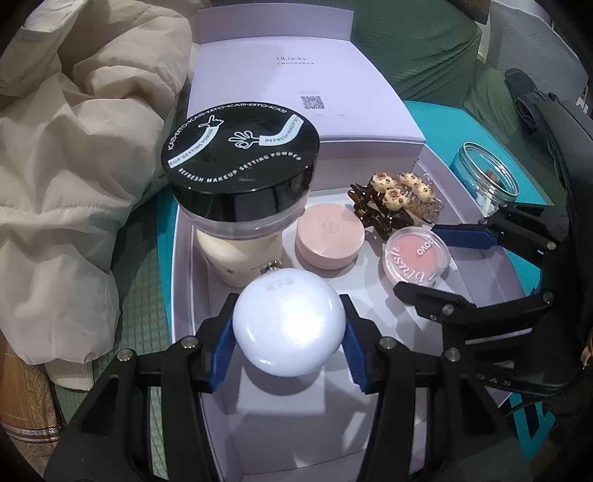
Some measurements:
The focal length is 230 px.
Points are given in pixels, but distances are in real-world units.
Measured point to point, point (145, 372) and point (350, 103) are 241 mm apart.
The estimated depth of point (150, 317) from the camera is 147 mm.
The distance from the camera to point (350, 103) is 183 mm.
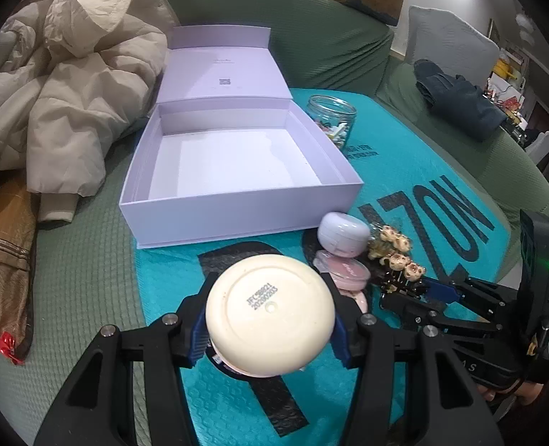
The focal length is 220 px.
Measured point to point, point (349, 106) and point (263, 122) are 145 mm apart.
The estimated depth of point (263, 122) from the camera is 345 mm.
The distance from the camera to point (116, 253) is 180 mm.
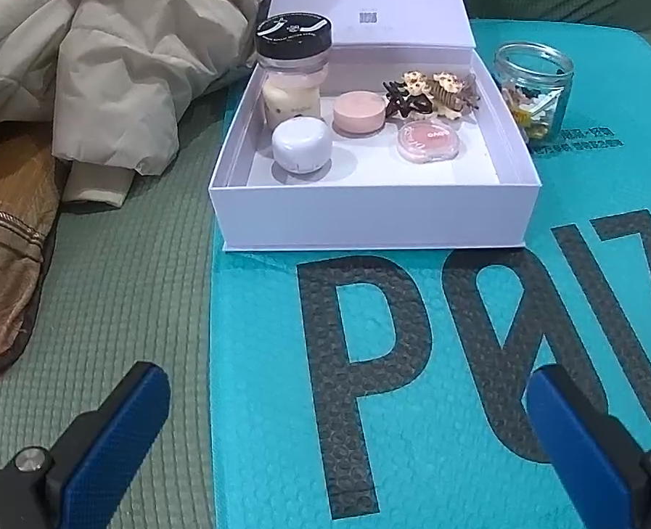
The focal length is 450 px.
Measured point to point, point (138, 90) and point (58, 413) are 278 mm apart.
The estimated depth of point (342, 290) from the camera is 299 mm.
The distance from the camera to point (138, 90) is 358 mm.
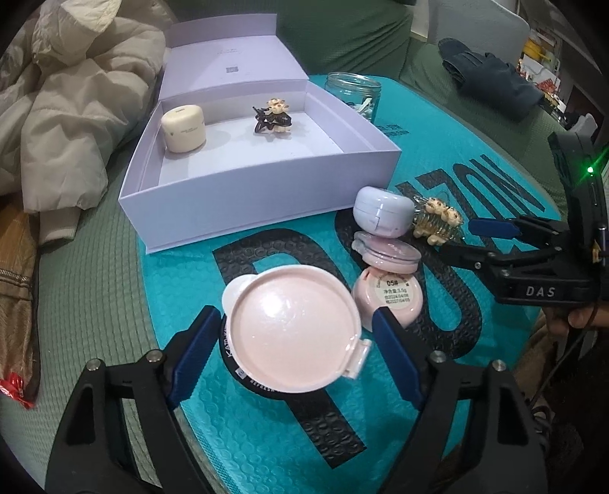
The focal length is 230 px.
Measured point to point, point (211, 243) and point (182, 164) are 121 mm apart.
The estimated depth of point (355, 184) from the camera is 185 mm.
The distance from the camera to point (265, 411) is 111 mm.
